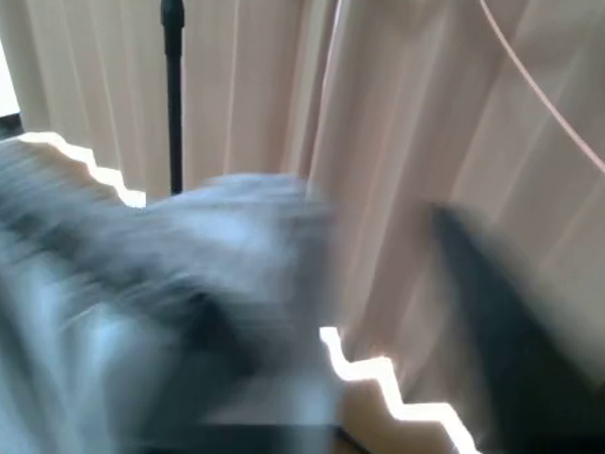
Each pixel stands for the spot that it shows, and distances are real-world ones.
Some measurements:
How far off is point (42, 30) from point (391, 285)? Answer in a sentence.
Taking depth into account, point (391, 285) and point (42, 30) are 103.0 cm apart.
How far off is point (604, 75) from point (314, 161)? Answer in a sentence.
Taking depth into account, point (314, 161) and point (604, 75) are 48.3 cm apart.
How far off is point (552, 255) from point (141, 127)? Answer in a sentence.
Taking depth into account, point (141, 127) and point (552, 255) are 93.2 cm apart.
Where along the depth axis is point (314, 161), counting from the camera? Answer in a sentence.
The depth of point (314, 161) is 86.0 cm.
